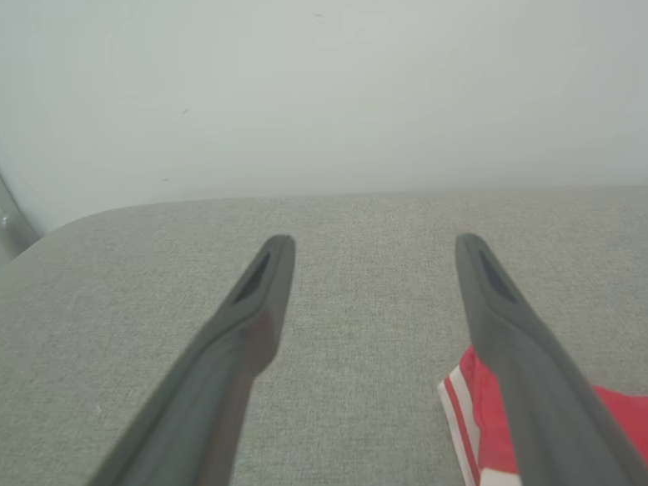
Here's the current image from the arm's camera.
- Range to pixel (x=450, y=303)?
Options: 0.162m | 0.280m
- 0.280m
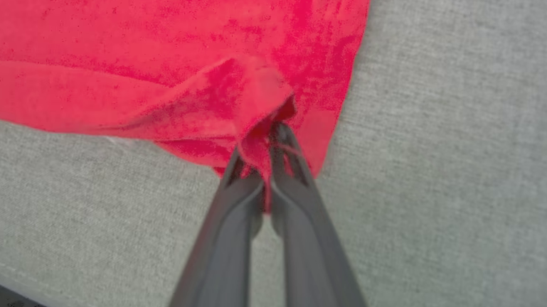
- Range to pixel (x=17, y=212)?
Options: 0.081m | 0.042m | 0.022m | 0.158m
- 0.158m
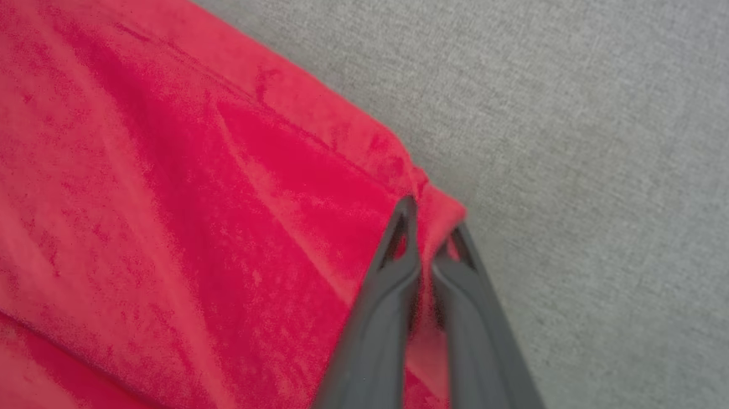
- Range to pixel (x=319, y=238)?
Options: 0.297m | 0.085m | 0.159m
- 0.159m
